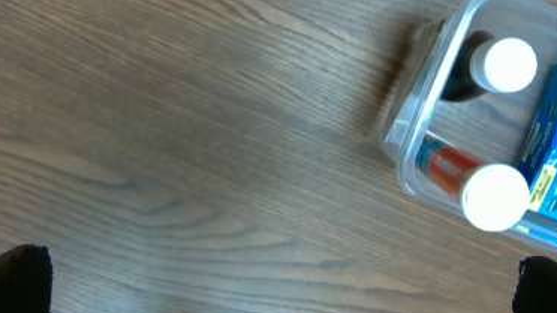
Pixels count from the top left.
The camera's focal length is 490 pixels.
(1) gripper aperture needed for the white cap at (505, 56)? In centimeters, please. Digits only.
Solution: 3.4
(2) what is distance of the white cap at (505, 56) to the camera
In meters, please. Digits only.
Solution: 0.260
